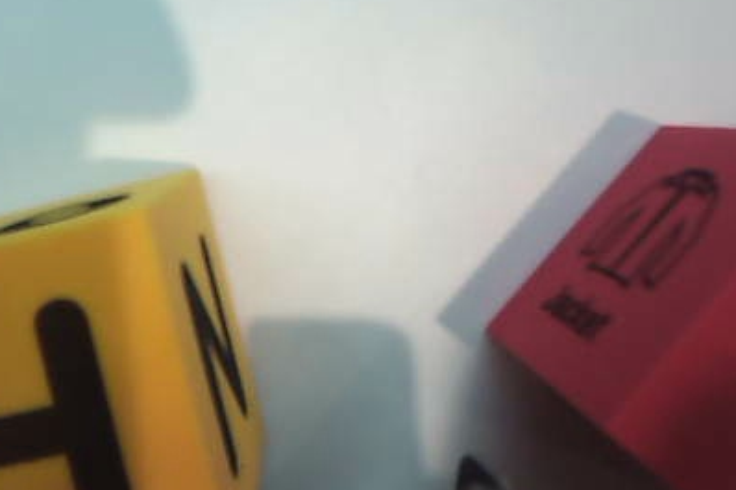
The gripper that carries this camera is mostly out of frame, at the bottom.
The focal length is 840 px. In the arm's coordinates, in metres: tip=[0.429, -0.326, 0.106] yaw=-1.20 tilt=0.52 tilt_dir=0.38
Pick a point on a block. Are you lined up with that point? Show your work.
Block: at (674, 317)
Going straight down, the gripper lands at: (178, 471)
Gap right in the image ~ 0.064 m
Gap up in the image ~ 0.018 m
Image right, in the arm's axes = (cos(yaw), sin(yaw)) = (cos(-1.20), sin(-1.20)) = (0.362, -0.932)
Image up, in the arm's axes = (-sin(yaw), cos(yaw)) = (0.932, 0.362)
Move = gap right * image right + gap up * image up = 0.064 * (0.362, -0.932) + 0.018 * (0.932, 0.362) = (0.040, -0.053) m
Goal = tip + move = (0.429, -0.326) + (0.040, -0.053) = (0.469, -0.379) m
Distance to move = sqrt(0.040**2 + (-0.053)**2) = 0.066 m
Lined up (within 0.02 m)? 0.066 >= 0.02, so no
